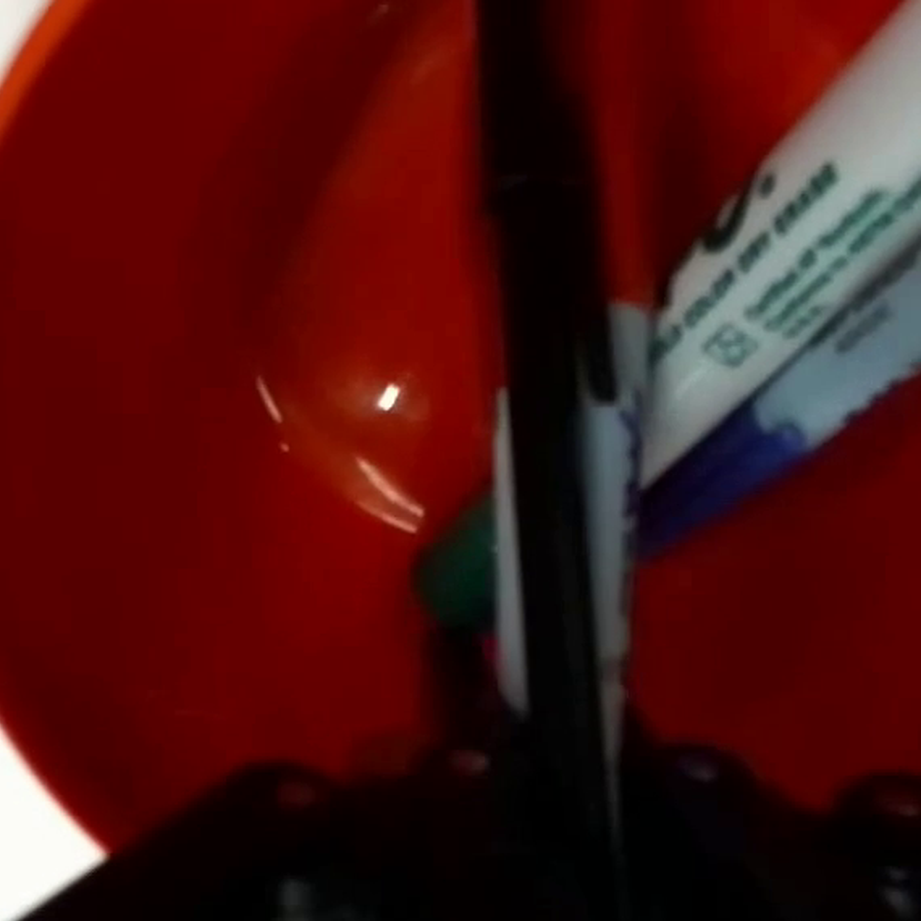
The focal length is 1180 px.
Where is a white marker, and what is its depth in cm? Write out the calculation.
Pixel: (866, 172)
Endpoints: (807, 117), (916, 240)
Apparent size = sqrt((916 - 807)^2 + (240 - 117)^2) = 164 px
Real size: about 1.6 cm
Depth = focal length * real size / apparent size = 1180 * 1.6 / 164 = 11.5 cm
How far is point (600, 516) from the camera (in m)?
0.128
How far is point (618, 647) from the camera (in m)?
0.127
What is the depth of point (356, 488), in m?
0.185
